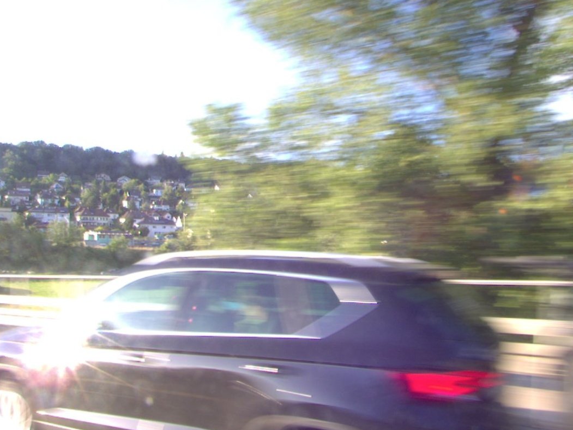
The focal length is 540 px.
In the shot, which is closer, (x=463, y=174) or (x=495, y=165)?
(x=463, y=174)

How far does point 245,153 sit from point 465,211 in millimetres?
8348

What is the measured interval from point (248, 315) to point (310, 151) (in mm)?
19962

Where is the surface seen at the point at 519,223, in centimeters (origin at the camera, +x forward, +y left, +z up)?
(2069, -889, -34)

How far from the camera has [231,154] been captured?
59.5 feet

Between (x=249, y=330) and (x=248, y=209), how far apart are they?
1516cm

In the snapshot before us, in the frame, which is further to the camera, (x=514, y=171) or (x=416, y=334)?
(x=514, y=171)

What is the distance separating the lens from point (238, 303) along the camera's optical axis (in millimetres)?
2881

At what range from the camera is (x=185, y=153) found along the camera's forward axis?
18882mm

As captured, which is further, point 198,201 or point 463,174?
point 198,201

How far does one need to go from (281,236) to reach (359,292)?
17115 mm

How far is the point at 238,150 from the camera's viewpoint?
1813cm

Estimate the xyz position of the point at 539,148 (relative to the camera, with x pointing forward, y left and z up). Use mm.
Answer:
(20626, -9508, 2358)

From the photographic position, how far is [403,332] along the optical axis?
8.18 ft

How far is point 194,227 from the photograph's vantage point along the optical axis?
18.8 m

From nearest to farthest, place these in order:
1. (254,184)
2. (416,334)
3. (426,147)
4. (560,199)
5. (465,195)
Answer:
(416,334) → (560,199) → (254,184) → (465,195) → (426,147)

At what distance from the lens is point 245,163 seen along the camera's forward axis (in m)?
18.6

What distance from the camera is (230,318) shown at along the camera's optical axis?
303cm

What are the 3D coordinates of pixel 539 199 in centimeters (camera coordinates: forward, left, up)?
(1780, -829, 48)

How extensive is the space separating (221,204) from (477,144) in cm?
856

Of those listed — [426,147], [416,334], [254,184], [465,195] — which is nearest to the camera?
[416,334]

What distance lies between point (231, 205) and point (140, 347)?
653 inches

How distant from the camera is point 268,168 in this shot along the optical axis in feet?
60.9
